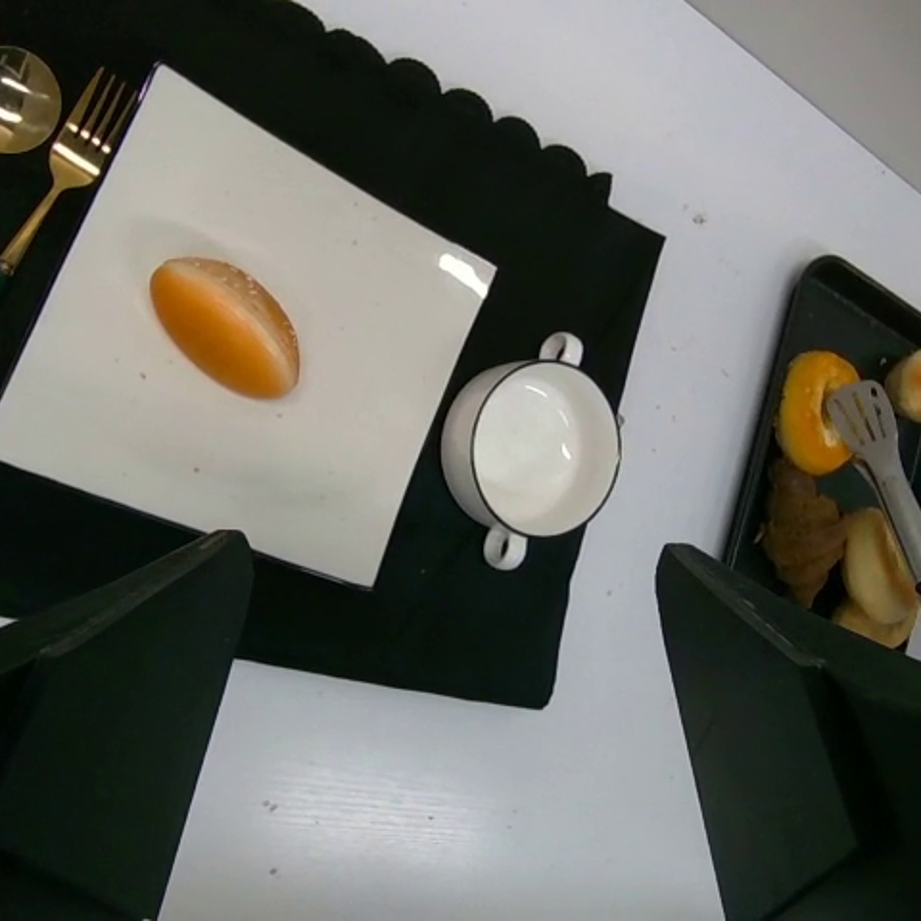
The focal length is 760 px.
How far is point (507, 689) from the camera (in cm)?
49.6
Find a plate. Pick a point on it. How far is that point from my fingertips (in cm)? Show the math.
Where the fingertips would meet: pixel (449, 552), depth ≈ 14.9 cm
Plate: pixel (355, 269), depth ≈ 43.2 cm
Ahead = object depth - fingertip depth = 43.2 - 14.9 = 28.3 cm
Right of the fingertips ≈ -6.5 cm
Down from the fingertips ≈ -13.0 cm
Straight-line distance = √(ahead² + right² + down²) = √(28.3² + (-6.5)² + (-13.0)²) = 31.8 cm
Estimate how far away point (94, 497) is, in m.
0.37
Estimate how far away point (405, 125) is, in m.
0.45
